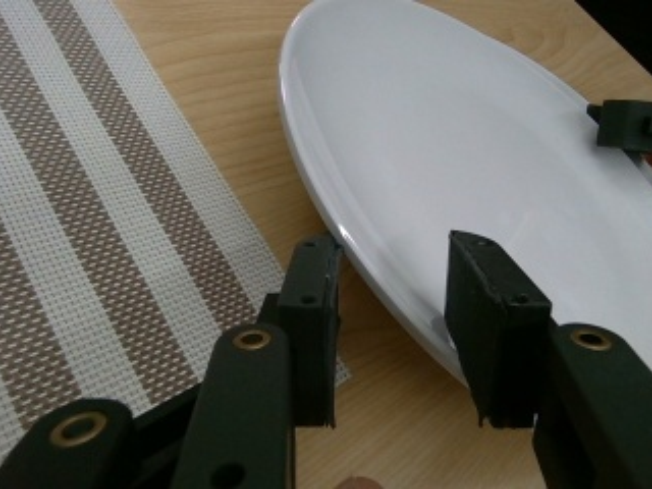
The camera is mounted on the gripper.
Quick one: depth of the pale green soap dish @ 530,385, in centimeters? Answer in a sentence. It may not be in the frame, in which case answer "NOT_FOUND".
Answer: NOT_FOUND
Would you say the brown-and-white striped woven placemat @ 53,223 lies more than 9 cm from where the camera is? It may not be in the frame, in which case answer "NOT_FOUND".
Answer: Yep
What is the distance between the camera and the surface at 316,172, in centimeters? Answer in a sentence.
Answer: The distance between the camera and the surface at 316,172 comes out to 10.6 cm.
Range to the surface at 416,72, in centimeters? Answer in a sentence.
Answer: The estimated depth of the surface at 416,72 from the camera is 18.9 cm.
